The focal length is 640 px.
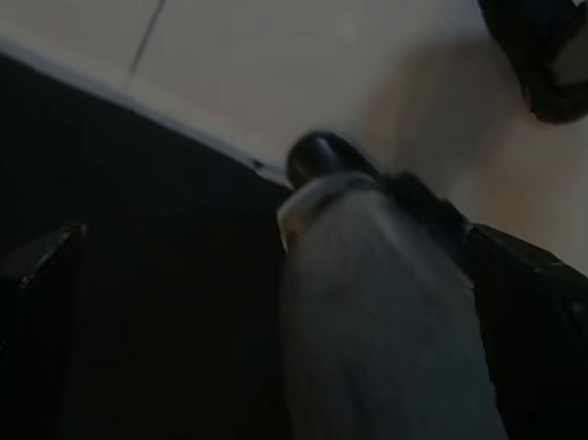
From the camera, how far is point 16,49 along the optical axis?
59.9 centimetres

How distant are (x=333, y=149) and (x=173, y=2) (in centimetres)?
20.5

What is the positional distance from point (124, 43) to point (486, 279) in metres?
0.551

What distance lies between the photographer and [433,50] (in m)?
0.608

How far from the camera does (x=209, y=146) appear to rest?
62.1cm

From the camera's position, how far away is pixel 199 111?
607mm

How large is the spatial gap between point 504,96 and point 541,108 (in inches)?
2.30

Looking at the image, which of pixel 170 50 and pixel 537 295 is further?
pixel 170 50

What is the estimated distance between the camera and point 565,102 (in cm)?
56.3

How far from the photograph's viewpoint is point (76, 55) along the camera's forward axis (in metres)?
0.594

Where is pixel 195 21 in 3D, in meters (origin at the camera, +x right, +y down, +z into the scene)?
(-0.093, -0.188, 0.588)

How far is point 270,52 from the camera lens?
23.46 inches

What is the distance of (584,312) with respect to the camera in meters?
0.084

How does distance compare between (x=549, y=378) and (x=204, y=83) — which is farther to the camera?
(x=204, y=83)

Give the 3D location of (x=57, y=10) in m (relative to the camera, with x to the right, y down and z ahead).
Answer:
(-0.226, -0.201, 0.582)

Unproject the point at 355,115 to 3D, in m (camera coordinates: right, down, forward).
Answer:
(0.058, -0.102, 0.617)

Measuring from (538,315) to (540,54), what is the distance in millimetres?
514

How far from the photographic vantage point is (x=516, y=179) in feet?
2.095

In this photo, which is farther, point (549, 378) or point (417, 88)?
point (417, 88)

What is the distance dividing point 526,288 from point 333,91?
532mm

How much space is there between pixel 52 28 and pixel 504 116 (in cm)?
44.4
